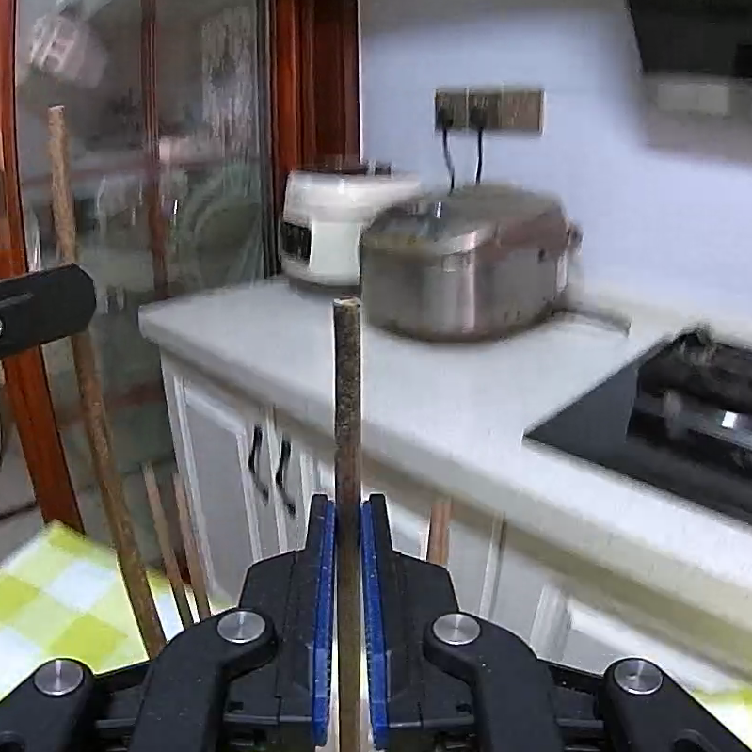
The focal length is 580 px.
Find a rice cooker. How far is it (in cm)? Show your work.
Position in the image: (328, 211)
Opposite edges: (348, 287), (350, 174)
Size in pixels = √((350 − 348)² + (287 − 174)²) = 113 px
Real size ≈ 20.6 cm
Depth = focal length × real size ÷ size in pixels = 580 × 20.6 ÷ 113 = 105.7 cm
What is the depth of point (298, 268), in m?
1.073
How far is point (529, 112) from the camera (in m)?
0.984
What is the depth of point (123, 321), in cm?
120.4
